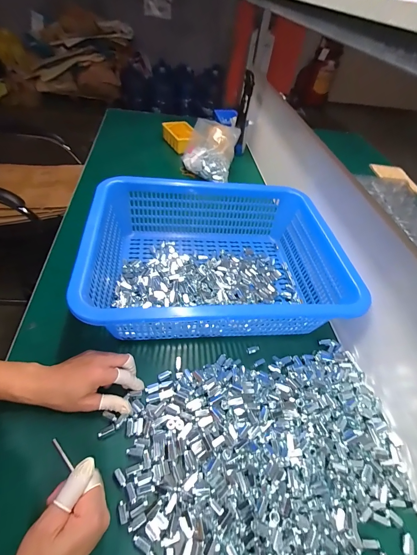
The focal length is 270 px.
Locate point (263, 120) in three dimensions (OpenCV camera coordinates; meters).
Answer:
(0.192, -0.550, 0.955)

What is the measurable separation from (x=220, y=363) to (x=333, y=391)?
181 millimetres

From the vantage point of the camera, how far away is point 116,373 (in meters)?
0.382

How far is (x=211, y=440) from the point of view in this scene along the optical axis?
0.371 meters

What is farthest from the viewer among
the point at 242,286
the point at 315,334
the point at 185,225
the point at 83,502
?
the point at 185,225

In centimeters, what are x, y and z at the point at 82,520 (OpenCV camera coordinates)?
(-12.3, 23.9, 26.8)

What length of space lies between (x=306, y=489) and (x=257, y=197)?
21.16 inches

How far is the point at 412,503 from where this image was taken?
358 millimetres

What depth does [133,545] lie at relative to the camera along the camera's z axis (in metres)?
0.306

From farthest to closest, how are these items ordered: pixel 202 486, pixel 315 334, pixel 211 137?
1. pixel 211 137
2. pixel 315 334
3. pixel 202 486

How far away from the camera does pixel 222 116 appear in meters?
1.175

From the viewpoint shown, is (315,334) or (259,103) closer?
(315,334)

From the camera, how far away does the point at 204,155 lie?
0.843m

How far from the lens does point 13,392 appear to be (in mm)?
345

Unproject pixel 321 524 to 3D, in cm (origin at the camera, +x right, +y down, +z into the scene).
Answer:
(13.4, 29.3, 32.4)

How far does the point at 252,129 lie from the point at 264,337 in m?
0.877

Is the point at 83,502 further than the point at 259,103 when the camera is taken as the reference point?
No

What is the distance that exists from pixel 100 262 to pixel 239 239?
0.350m

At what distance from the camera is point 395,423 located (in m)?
0.405

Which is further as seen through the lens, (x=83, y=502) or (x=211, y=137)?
(x=211, y=137)

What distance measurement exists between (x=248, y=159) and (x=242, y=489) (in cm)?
99.3

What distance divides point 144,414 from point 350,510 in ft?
0.946

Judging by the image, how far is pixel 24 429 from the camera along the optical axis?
14.42 inches
